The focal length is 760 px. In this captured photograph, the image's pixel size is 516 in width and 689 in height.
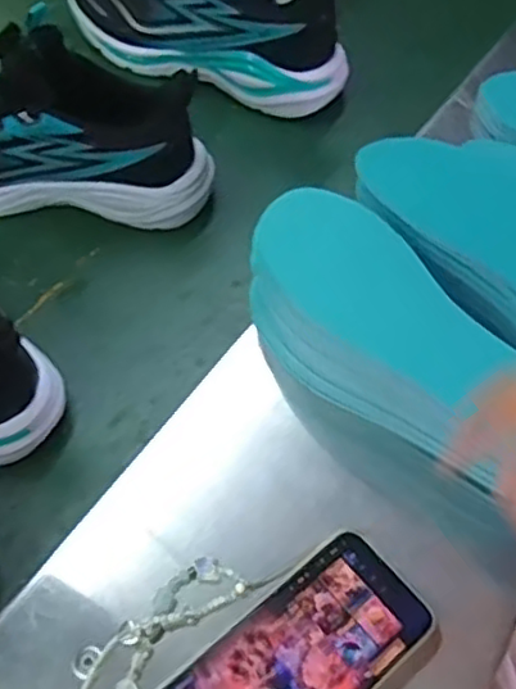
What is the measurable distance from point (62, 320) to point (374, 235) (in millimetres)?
239

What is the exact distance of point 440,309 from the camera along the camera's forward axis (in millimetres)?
428

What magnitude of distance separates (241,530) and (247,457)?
1.84 inches

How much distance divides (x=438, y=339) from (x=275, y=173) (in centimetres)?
25.8

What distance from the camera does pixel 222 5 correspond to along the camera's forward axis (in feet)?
2.02

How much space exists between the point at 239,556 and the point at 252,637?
1.91 inches

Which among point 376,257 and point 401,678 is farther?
point 376,257

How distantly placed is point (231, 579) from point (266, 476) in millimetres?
65

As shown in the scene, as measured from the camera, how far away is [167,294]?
0.57 m

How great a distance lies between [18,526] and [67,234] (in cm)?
23.3

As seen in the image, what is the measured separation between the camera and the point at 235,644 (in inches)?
15.63

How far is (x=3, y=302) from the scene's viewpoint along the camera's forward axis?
0.56 meters

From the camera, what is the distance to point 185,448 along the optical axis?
18.88 inches

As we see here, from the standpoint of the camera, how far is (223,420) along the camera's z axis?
48.8 centimetres

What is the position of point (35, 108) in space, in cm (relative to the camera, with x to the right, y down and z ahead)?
(-15.1, -16.0, 51.8)

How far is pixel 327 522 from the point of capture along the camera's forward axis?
0.44 m

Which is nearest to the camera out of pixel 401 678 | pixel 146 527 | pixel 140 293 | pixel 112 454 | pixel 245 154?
pixel 401 678

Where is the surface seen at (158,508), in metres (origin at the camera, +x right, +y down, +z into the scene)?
(-0.059, 0.098, 0.452)

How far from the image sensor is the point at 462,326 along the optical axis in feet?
1.39

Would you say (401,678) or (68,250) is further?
(68,250)

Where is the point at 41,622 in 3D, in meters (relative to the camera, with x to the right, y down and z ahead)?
(-0.118, 0.152, 0.414)

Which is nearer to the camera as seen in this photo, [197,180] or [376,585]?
[376,585]

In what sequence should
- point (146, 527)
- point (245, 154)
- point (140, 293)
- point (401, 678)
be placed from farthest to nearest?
point (245, 154) > point (140, 293) > point (146, 527) > point (401, 678)
